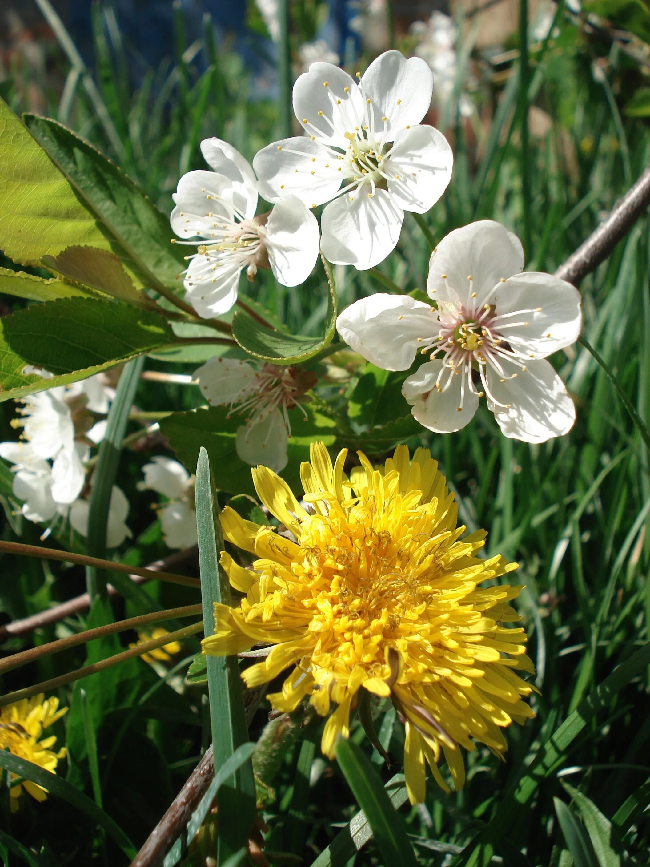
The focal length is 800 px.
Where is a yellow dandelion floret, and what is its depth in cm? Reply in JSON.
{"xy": [379, 610], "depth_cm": 8.1}
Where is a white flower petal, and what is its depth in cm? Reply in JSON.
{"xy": [387, 328], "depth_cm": 9.0}
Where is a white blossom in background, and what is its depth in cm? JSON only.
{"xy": [477, 336], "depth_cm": 9.5}
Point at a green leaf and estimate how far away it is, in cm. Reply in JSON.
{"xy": [223, 676], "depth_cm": 7.7}
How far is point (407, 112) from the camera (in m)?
0.098
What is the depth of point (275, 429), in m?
0.104
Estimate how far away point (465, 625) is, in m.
0.079
